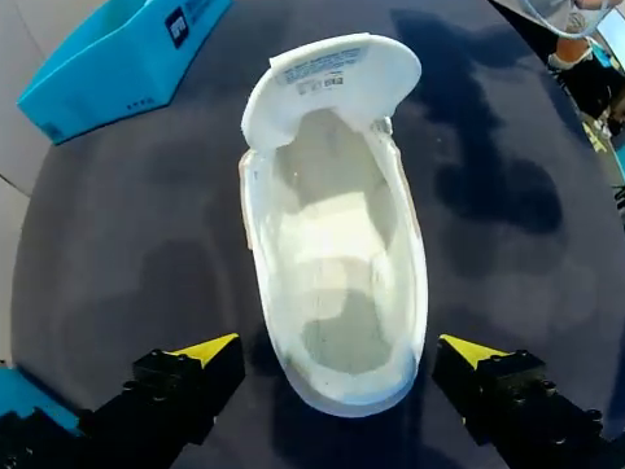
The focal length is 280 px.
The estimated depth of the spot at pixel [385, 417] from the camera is 17 cm.
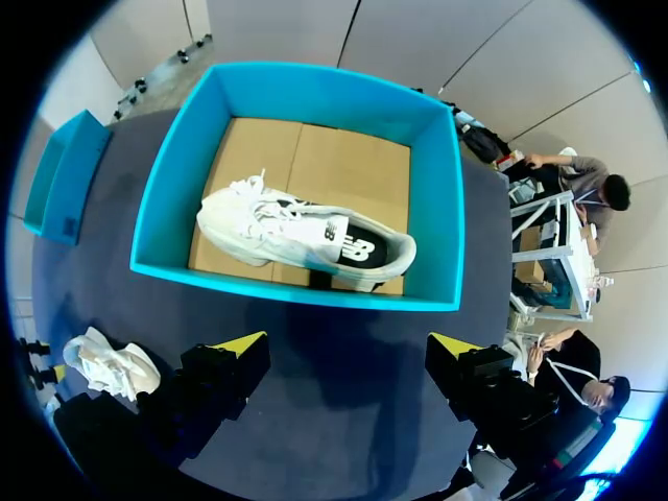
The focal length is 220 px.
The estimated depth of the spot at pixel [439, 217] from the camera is 28 cm.
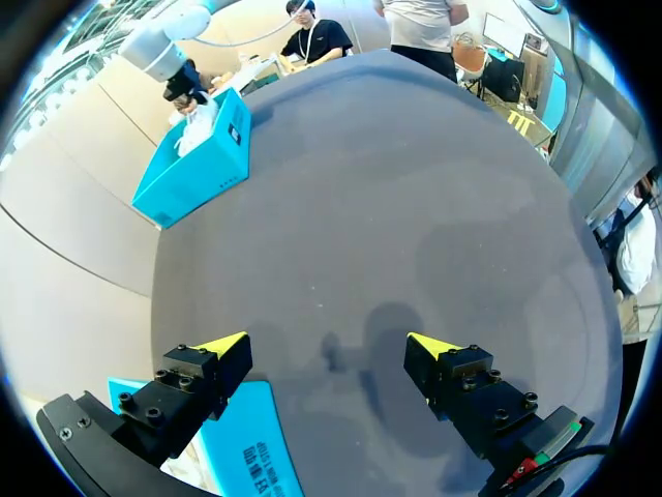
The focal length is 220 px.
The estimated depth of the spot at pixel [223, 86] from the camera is 127 cm.
